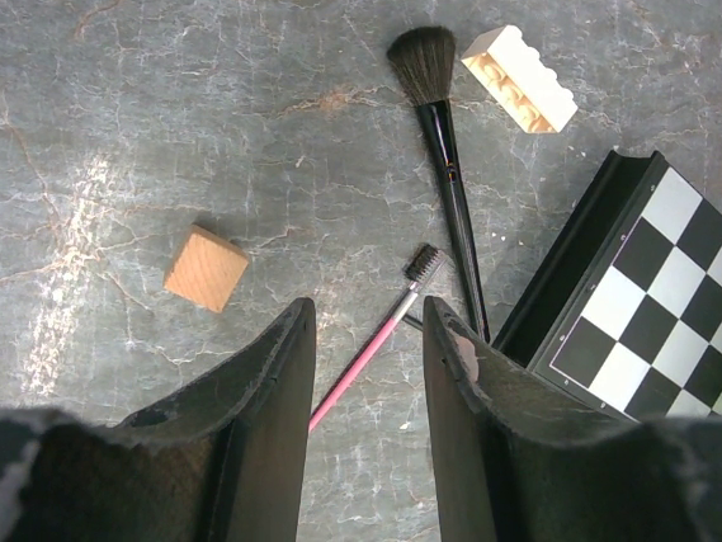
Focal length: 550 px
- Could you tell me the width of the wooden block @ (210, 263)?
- 3.0 cm
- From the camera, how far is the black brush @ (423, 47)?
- 28.9 cm
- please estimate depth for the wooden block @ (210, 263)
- 25.8 cm
